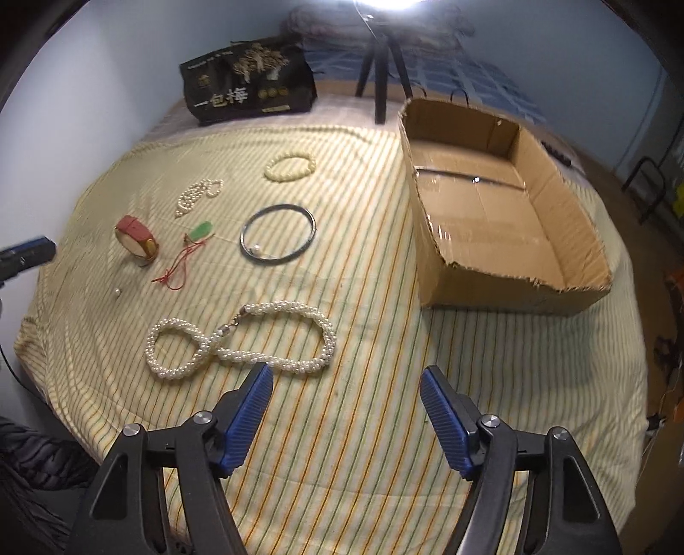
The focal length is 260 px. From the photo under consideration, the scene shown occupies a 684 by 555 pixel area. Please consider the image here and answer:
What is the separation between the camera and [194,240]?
235 mm

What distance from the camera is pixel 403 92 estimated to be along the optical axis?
1.341ft

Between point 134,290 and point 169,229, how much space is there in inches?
3.20

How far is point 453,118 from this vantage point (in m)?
0.263

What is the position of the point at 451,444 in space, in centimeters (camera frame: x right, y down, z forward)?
(3.6, 4.9, 7.2)

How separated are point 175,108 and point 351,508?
2.745 feet

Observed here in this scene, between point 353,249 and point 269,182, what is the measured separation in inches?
5.32

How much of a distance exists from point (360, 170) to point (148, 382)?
11.80 inches

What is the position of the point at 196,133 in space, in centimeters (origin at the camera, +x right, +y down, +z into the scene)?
(-27.1, -30.0, 35.8)

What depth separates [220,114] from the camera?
0.355m

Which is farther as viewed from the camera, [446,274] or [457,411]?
[446,274]

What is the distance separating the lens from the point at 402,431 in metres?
0.155

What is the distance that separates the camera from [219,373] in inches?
6.93

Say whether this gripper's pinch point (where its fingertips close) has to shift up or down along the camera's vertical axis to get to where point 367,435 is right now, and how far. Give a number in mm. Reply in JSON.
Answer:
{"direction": "down", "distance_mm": 55}

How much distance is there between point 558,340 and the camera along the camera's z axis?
0.571ft

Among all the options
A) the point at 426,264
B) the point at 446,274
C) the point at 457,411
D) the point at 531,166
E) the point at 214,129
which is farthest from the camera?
the point at 214,129

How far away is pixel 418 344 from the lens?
0.181 m

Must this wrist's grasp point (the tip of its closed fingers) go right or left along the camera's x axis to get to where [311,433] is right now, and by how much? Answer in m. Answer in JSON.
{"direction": "left", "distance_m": 0.023}

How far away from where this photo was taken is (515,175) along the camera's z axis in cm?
26.4

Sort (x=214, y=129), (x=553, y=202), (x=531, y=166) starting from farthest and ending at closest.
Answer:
(x=214, y=129) → (x=531, y=166) → (x=553, y=202)

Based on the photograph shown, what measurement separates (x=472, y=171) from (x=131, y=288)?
0.410 m

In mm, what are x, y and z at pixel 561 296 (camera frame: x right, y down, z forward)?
(153, 0, 139)

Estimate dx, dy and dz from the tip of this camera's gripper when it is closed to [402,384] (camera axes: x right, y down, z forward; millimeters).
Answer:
(38, 23, 41)

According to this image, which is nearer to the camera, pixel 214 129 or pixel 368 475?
pixel 368 475

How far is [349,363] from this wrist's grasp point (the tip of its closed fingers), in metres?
0.051

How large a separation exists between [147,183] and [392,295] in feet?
1.294

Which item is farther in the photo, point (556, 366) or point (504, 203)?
point (504, 203)
